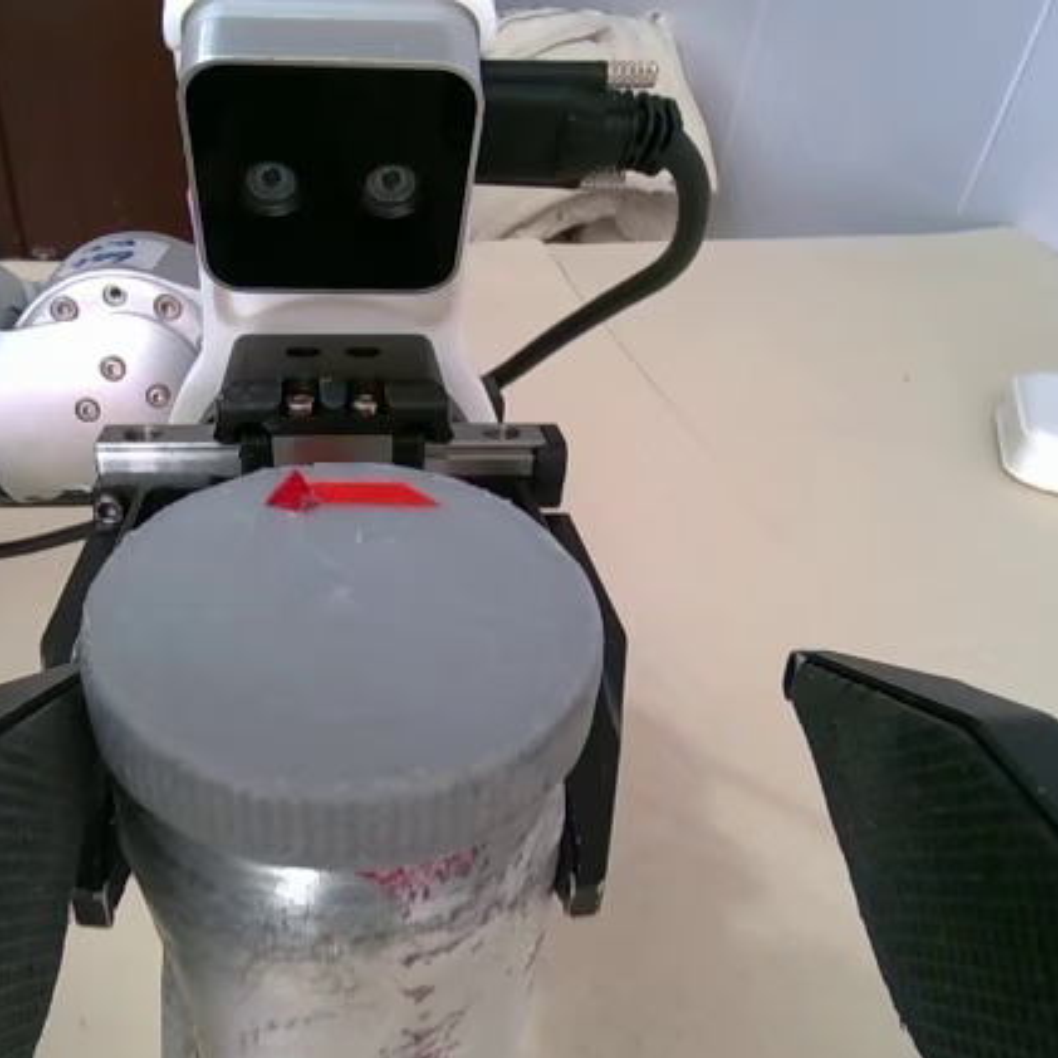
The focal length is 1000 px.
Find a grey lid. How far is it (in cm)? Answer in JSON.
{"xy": [330, 684], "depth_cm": 8.2}
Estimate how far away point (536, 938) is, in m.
0.104
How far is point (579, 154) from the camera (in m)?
0.161
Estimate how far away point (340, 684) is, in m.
0.082
